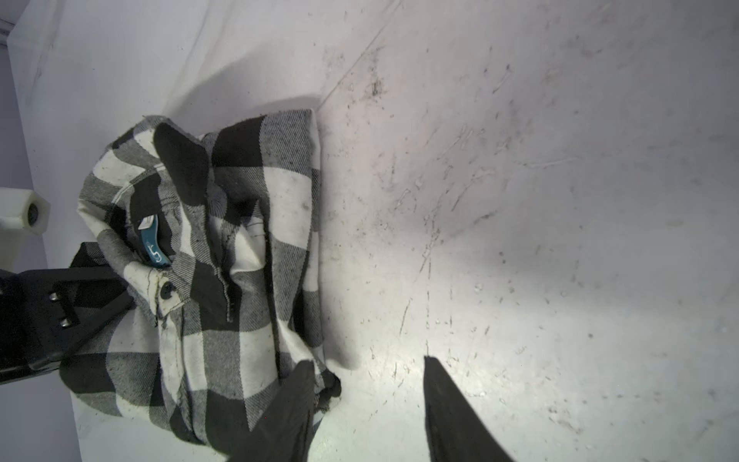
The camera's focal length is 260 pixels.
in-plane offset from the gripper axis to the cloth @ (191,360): Left 0.115 metres, down 0.067 metres.
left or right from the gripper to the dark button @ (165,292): Left.
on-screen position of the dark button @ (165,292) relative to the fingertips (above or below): Above.
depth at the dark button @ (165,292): 0.182 metres.
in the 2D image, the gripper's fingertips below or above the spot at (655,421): Above.
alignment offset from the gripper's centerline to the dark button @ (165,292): Left 0.139 metres, down 0.034 metres.
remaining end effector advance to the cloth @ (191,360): 0.057 metres.
